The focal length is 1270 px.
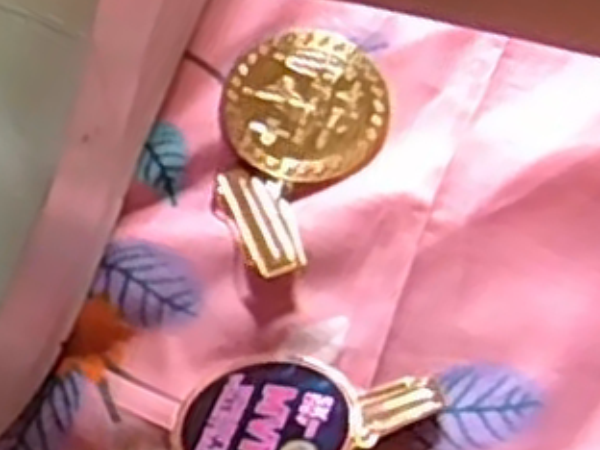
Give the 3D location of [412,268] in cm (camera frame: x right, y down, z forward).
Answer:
(3.2, 1.3, 36.5)

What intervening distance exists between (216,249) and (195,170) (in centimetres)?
2.9

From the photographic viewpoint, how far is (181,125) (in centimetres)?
39.7

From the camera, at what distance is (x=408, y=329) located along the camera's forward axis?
362mm

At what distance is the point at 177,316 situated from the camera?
36.9cm

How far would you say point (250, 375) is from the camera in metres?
0.36

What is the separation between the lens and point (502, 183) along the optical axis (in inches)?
14.52

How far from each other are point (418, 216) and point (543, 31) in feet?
0.27

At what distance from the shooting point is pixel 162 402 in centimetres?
35.8

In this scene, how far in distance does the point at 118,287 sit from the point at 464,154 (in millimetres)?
109

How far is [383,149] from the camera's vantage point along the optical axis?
15.30 inches

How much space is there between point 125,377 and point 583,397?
0.13m

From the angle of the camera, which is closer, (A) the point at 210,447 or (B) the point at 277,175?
(A) the point at 210,447

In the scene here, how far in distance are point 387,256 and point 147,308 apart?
72 mm

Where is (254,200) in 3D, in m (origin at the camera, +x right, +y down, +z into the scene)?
(-0.014, -0.007, 0.383)

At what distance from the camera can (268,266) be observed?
1.214ft

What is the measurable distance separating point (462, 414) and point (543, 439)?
0.02m

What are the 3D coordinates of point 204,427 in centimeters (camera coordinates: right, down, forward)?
(-2.6, 5.6, 34.7)

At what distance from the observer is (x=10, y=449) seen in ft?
1.16
